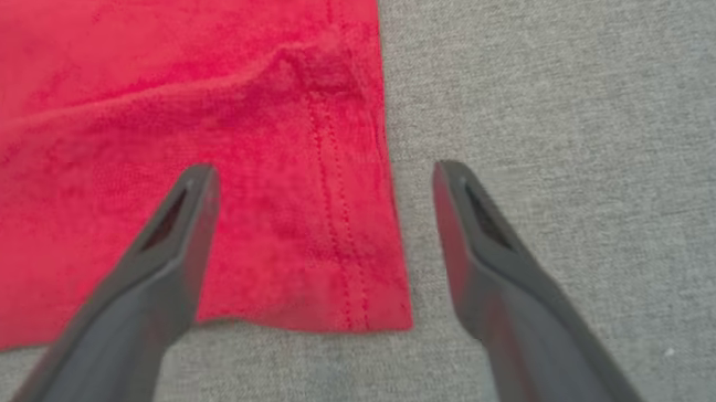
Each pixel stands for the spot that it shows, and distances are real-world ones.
Straight-line distance, the spot at pixel column 287, row 363 to the spot at pixel column 115, row 391: 10.8 centimetres.
The spot at pixel column 115, row 391 lies at roughly 6.4 centimetres from the camera.
The spot at pixel column 287, row 363 sits 16.9 centimetres from the camera.
As for the spot at pixel column 112, row 332 and the spot at pixel column 317, row 12, the farther away is the spot at pixel column 317, row 12.
The distance between the lens and the spot at pixel column 491, row 13 is 17.6 centimetres.
The depth of the spot at pixel column 138, row 377 is 6.9 centimetres.
Measured in 3D, the distance from the spot at pixel column 491, row 13 to the spot at pixel column 112, row 332 is 15.2 centimetres.
